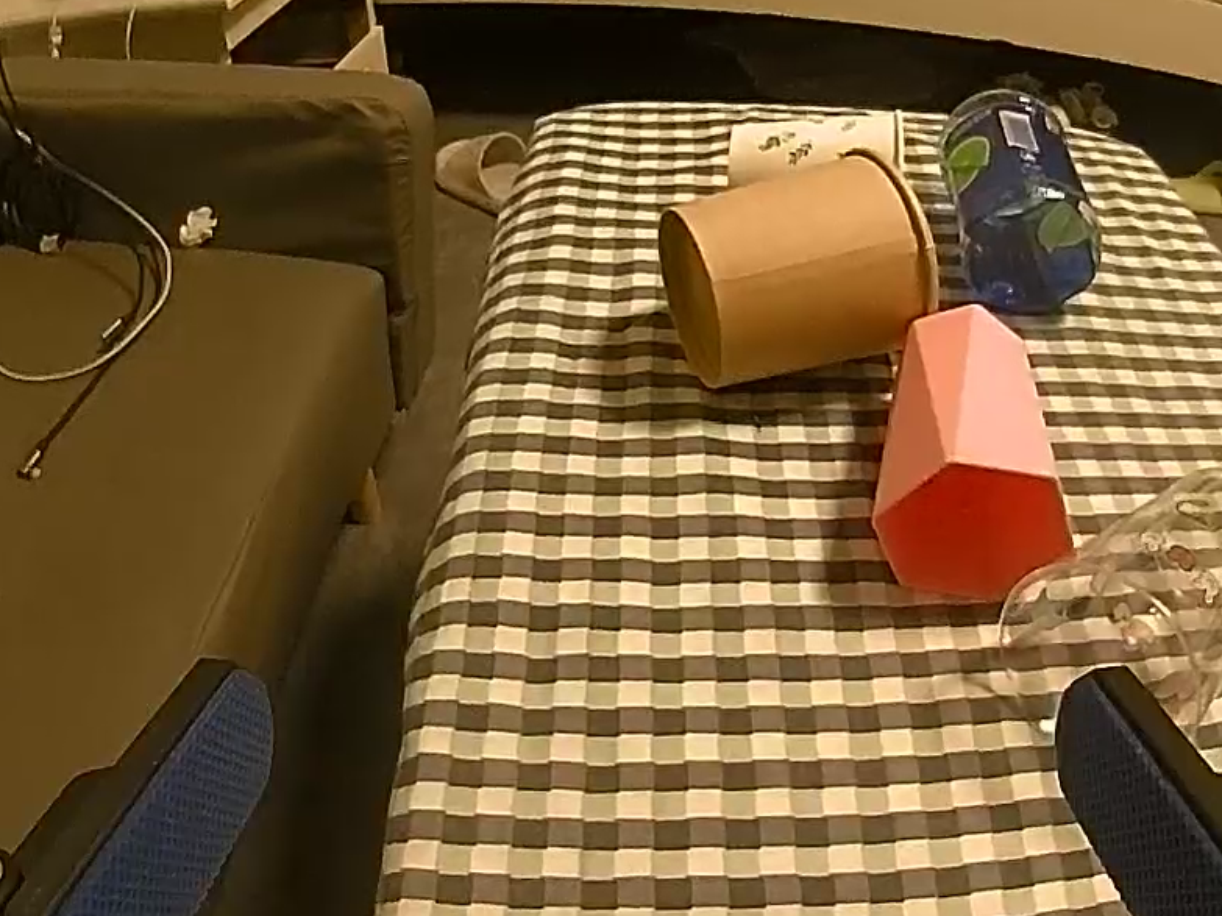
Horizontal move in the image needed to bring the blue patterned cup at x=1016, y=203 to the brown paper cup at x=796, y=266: left.
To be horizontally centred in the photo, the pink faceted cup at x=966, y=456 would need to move left.
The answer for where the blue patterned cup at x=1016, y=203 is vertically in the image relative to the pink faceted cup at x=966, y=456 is up.
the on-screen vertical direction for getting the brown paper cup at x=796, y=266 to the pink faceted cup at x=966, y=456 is down
